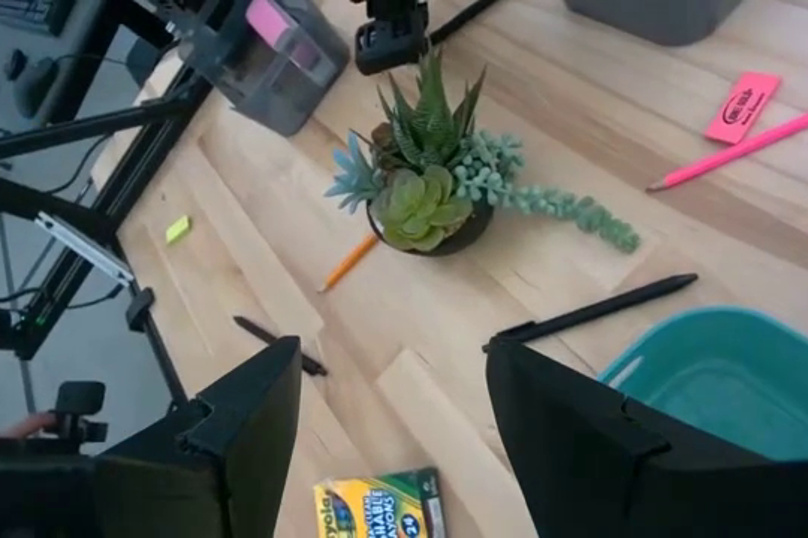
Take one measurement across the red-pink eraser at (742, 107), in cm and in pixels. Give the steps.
Real size ≈ 4.9 cm
Endpoints: (721, 140), (764, 74)
Size in the image = sqrt((764 - 721)^2 + (140 - 74)^2) = 79 px
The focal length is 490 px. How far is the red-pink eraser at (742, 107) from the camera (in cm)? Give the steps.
Depth = focal length * real size / size in the image = 490 * 4.9 / 79 = 30.4 cm
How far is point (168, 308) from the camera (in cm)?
62.5
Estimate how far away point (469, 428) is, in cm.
36.6
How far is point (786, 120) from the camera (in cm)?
29.9
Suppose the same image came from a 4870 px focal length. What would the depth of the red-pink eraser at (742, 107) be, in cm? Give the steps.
Depth = focal length * real size / size in the image = 4870 * 4.9 / 79 = 302.1 cm
